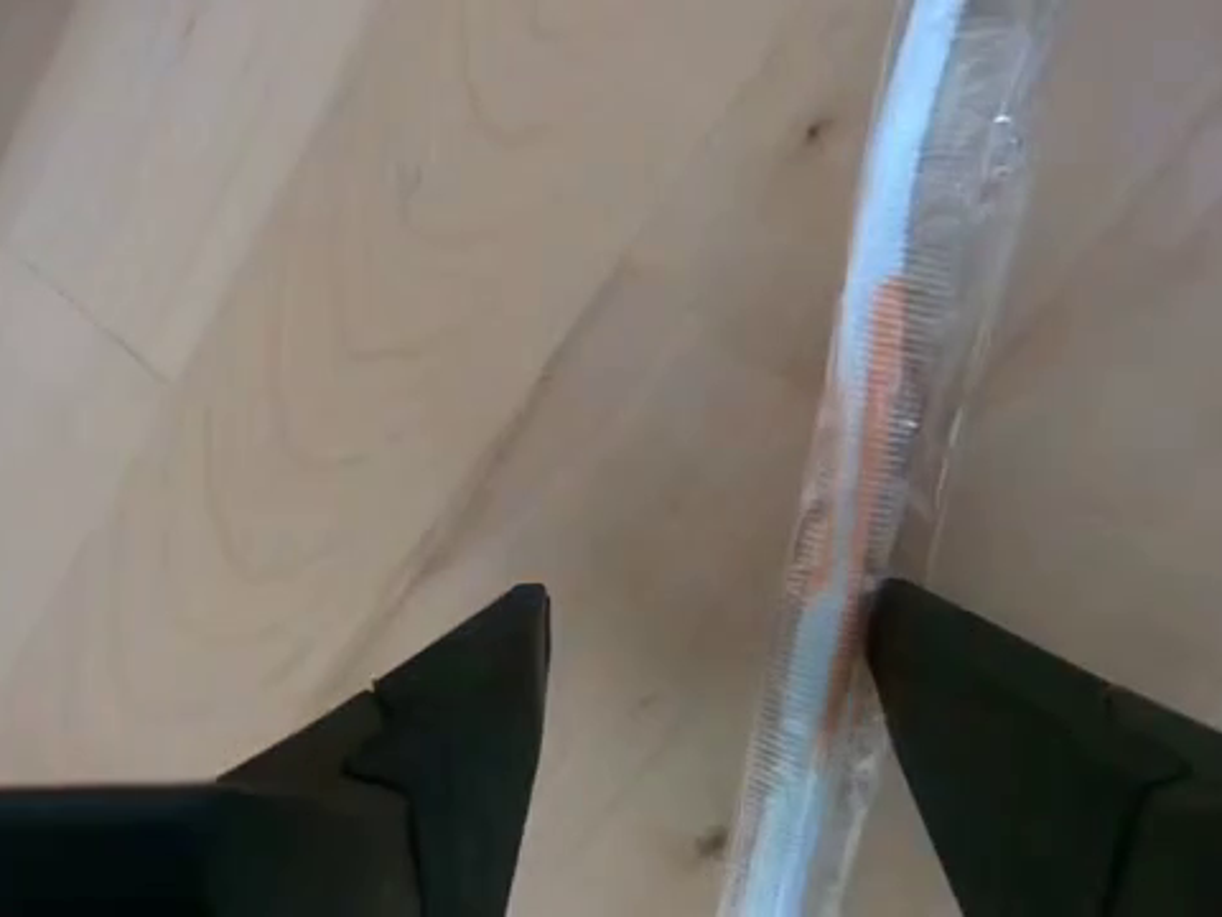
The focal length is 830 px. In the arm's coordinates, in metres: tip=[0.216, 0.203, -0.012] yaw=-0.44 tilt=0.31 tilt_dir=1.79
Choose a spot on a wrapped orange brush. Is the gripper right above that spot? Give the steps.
Wrapped orange brush: pixel (866, 485)
Going straight down, the gripper lands at: (706, 610)
Error right in the image ≈ 0.019 m
Error up in the image ≈ 0.019 m
Image right, in the arm's axes = (cos(yaw), sin(yaw)) = (cos(-0.44), sin(-0.44)) = (0.905, -0.426)
Image up, in the arm's axes = (-sin(yaw), cos(yaw)) = (0.426, 0.905)
Move = error right × image right + error up × image up = 0.019 × (0.905, -0.426) + 0.019 × (0.426, 0.905) = (0.025, 0.009) m
New position = tip + move = (0.216, 0.203) + (0.025, 0.009) = (0.241, 0.212) m
Distance to move = √(0.025² + 0.009²) = 0.027 m
Lined up (within 0.02 m)? 0.027 ≥ 0.02, so no
